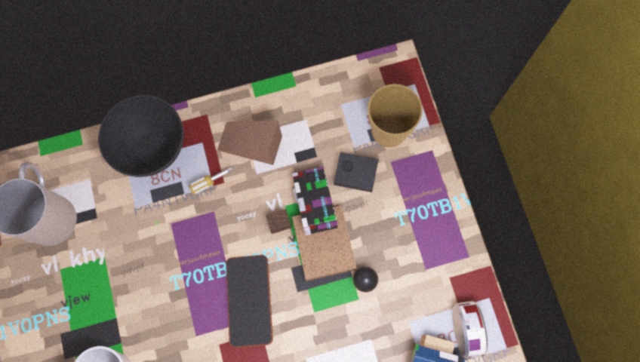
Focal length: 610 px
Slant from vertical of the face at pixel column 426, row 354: 44 degrees
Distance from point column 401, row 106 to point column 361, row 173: 13.5 centimeters
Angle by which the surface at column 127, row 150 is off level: 50 degrees
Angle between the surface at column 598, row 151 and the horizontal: 90 degrees
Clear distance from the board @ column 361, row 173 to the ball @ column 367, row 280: 13.1 centimeters
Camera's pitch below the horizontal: 76 degrees
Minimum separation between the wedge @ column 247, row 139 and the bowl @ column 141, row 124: 6.6 centimeters
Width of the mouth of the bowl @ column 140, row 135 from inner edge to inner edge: 13.9 centimeters
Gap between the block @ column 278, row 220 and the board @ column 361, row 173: 9.4 centimeters
